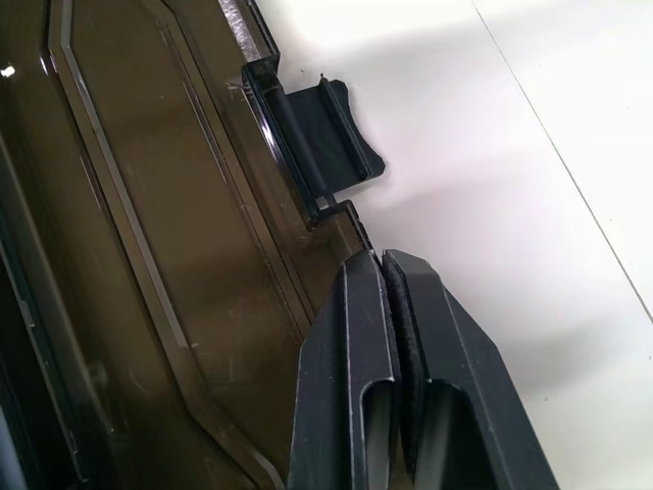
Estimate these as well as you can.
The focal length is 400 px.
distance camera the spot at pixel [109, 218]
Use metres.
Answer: 0.107 meters.
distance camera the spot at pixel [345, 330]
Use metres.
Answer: 0.067 meters.
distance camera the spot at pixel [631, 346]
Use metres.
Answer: 0.139 meters.
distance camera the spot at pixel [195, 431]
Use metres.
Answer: 0.098 meters.
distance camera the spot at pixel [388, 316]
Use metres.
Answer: 0.071 meters.
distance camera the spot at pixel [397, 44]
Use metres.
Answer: 0.150 meters.
